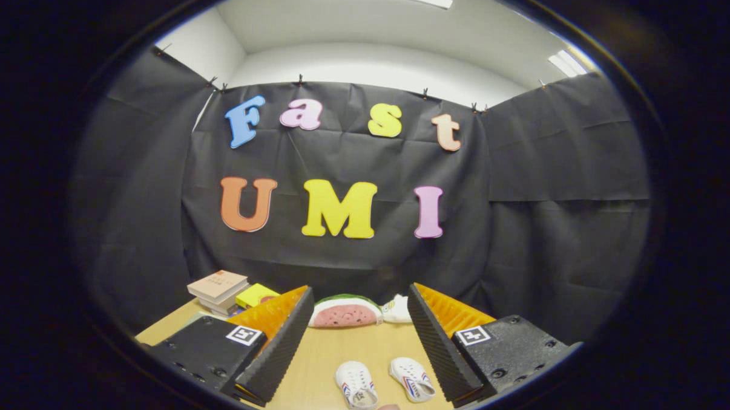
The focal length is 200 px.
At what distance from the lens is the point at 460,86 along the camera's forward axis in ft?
3.636

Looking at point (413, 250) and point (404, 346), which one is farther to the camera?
point (413, 250)

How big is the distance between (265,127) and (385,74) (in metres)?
0.914

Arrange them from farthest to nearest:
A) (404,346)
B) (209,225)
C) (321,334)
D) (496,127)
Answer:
(496,127) → (209,225) → (321,334) → (404,346)

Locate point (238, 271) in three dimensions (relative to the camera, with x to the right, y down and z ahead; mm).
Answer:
(-673, 401, 816)

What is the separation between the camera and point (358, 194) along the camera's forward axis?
966 millimetres

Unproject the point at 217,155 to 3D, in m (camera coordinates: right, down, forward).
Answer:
(-0.887, -0.345, 0.882)

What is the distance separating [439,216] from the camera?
997 mm

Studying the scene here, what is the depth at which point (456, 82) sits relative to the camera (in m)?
1.107

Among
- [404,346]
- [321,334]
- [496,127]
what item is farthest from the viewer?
[496,127]

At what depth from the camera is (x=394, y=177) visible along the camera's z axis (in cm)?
99.5

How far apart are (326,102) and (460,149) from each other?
87.9 centimetres

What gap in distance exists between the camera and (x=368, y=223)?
0.954 meters

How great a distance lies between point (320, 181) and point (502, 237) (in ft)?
3.470

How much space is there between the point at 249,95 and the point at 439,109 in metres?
1.295

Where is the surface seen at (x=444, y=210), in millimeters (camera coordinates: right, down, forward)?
(433, 31, 1003)

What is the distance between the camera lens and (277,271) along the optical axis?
0.859m

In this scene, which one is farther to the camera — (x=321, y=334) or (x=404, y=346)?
(x=321, y=334)

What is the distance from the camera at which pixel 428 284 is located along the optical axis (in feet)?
3.134

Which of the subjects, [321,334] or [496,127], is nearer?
[321,334]

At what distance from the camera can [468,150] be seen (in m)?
1.048

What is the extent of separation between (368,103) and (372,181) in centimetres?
56.6

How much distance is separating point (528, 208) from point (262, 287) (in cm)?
131.3
